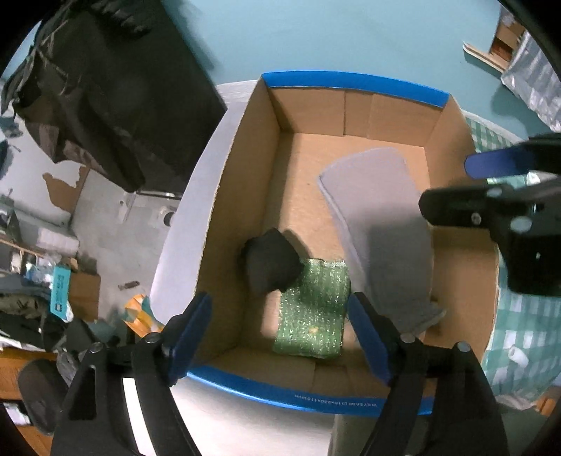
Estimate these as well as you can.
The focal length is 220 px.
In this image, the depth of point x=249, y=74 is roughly 29 in.
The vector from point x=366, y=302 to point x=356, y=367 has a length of 6 in.
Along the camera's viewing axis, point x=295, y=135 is 11 in out.
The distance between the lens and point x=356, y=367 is 7 in.
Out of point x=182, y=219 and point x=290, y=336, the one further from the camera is point x=182, y=219.
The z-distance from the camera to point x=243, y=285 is 9 in.
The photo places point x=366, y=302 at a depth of 4 in.
